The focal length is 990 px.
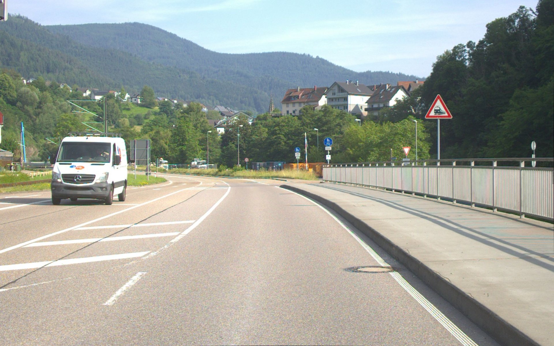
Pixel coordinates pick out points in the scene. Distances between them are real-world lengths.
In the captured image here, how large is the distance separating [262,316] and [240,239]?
8855mm

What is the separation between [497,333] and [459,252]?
5.49 meters

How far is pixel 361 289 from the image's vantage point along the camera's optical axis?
11.5 meters

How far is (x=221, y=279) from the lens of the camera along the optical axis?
40.7 ft

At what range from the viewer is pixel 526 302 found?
9.16m

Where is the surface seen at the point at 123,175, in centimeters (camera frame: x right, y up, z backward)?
(-512, -20, -3343)

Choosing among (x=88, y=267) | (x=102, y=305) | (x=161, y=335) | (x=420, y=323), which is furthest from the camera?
(x=88, y=267)

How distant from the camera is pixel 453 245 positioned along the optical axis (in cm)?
1482

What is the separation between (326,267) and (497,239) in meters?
3.38

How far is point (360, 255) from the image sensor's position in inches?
616

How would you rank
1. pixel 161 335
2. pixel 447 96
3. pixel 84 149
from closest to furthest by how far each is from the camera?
pixel 161 335 → pixel 447 96 → pixel 84 149

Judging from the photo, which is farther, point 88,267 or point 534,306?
point 88,267

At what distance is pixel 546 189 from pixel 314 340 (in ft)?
36.6

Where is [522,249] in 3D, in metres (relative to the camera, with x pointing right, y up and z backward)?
(3.49, -1.12, -13.92)

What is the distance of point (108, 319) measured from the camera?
9.40 meters

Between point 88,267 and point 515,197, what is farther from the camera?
point 515,197

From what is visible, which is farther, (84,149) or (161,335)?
(84,149)

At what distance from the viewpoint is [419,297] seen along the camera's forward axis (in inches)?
431

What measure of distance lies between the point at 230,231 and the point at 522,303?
1158 cm

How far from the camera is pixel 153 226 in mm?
21832

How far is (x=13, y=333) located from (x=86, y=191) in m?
24.5

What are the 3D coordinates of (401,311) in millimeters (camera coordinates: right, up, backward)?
(1258, -1409, -9858)

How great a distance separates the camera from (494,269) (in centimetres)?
1175
